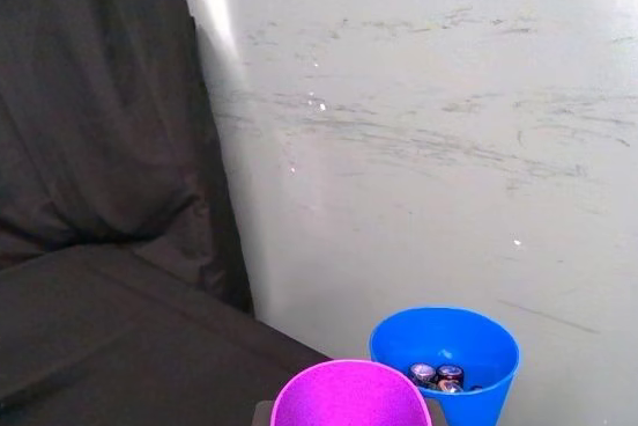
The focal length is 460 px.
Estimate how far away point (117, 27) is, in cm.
60.6
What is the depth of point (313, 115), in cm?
71.2
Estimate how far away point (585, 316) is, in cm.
53.4
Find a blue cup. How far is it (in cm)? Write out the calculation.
Pixel: (435, 336)
Edge pixels: (405, 310), (502, 407)
Size in the image = √((502 - 405)² + (407 - 310)²) = 137 px
Real size ≈ 6.3 cm
Distance from the camera = focal length × real size / size in the image = 460 × 6.3 / 137 = 21.2 cm
